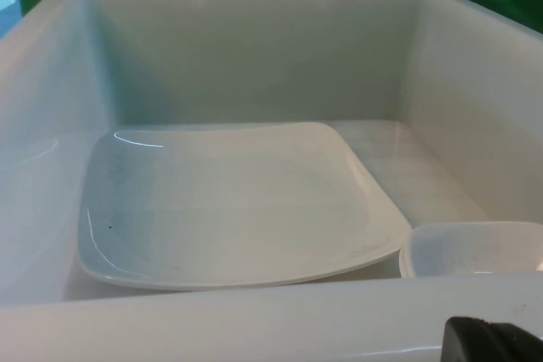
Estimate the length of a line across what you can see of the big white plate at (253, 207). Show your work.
Physical span ≈ 24.6 cm
Edge pixels: (80, 213), (391, 201)
Apparent span = √((391 - 80)² + (213 - 201)²) = 311 px
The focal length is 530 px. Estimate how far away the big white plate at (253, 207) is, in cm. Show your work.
Depth = focal length × physical span / apparent span = 530 × 24.6 / 311 = 41.9 cm
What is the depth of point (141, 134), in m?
0.550
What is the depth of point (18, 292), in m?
0.292
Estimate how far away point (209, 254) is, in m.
0.383
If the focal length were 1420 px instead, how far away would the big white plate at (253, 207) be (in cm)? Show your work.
Depth = focal length × physical span / apparent span = 1420 × 24.6 / 311 = 112.3 cm
